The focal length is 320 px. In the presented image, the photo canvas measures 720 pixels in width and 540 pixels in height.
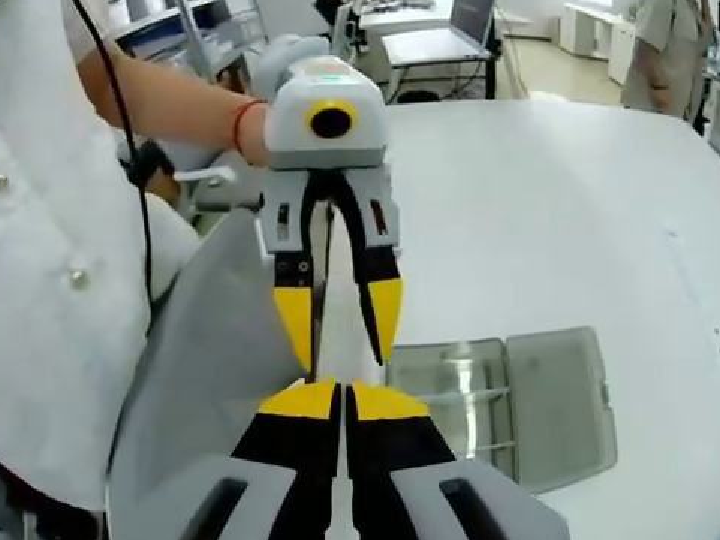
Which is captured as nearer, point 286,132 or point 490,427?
point 286,132

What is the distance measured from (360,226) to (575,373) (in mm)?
272

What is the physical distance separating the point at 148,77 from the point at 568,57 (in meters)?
4.695

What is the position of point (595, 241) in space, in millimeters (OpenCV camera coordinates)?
(351, -33, 376)

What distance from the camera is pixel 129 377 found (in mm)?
188

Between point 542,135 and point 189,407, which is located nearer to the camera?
point 189,407

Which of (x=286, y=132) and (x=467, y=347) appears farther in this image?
(x=467, y=347)

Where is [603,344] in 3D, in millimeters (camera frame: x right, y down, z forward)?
(293, 97, 290)

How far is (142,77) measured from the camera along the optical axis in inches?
8.60

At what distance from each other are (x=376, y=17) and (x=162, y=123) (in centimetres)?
225.1

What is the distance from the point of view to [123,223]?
188 mm

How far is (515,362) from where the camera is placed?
28.1cm

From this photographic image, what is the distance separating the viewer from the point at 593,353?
0.264 m

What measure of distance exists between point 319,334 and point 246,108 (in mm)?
264

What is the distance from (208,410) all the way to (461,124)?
0.668 metres

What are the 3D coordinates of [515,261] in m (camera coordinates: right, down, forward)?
(0.207, -0.008, 0.386)

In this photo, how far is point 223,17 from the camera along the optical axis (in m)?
1.909

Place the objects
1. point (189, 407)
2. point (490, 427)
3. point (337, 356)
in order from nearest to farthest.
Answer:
point (189, 407) → point (490, 427) → point (337, 356)

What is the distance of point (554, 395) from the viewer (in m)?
0.255

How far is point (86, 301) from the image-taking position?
149mm

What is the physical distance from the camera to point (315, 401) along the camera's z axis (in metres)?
0.093

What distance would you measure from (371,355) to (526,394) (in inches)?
6.77

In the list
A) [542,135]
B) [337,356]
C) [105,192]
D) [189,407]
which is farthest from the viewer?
[542,135]
